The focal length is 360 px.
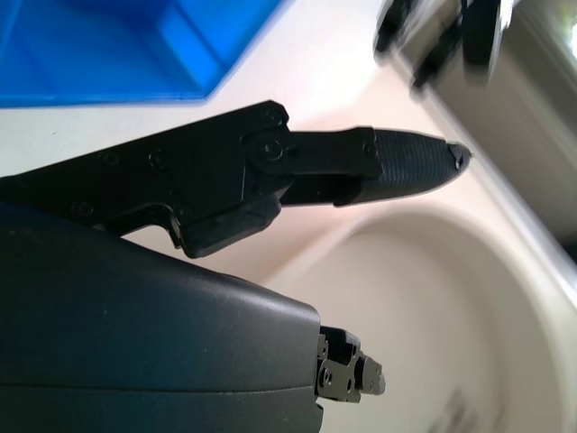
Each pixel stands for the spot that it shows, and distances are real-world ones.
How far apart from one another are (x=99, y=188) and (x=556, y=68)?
1.404m

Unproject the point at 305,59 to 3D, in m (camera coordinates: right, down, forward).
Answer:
(0.014, -0.236, 0.530)

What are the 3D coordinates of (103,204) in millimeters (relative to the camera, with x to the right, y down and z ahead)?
(-40, -3, 72)

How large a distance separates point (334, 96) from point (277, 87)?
7.46 inches

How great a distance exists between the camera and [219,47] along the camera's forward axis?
0.811 ft

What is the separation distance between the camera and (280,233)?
715 mm

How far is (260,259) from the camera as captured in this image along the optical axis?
710 mm

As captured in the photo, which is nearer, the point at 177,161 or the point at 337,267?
the point at 177,161

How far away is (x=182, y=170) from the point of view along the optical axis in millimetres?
79

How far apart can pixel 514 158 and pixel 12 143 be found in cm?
140.4

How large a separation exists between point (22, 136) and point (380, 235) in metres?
0.717

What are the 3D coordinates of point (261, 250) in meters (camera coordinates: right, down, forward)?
(-0.069, 0.065, 0.705)

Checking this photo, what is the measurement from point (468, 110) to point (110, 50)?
1.279m

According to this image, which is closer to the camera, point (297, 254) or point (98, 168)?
point (98, 168)

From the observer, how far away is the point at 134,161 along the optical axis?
76 millimetres

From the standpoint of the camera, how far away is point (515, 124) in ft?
3.942

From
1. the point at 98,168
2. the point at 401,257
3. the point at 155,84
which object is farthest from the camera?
the point at 401,257

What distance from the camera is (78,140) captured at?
0.308m

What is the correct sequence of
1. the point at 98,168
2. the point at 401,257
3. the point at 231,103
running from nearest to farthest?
the point at 98,168
the point at 231,103
the point at 401,257

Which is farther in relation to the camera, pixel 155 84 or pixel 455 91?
pixel 455 91

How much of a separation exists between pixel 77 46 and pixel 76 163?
6.79 inches

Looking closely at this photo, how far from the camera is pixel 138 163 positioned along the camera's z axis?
76 millimetres

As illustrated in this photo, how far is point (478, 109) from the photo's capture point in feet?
4.019
